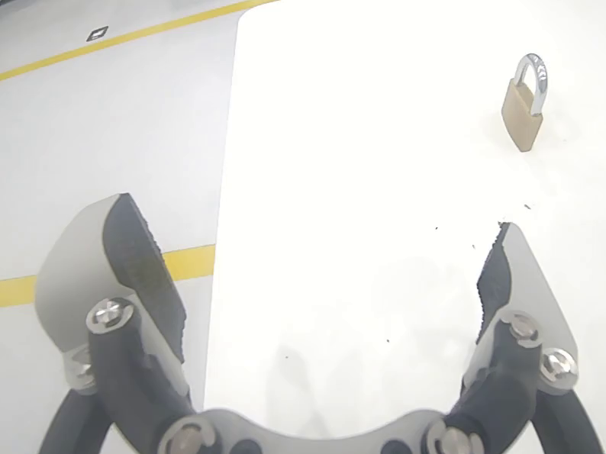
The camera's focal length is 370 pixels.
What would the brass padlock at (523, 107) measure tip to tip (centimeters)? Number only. 6.4
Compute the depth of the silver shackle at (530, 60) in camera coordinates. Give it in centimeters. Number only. 24.2
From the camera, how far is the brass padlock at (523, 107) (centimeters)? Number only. 25.7
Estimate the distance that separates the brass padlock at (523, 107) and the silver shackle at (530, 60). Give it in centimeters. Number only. 3.2
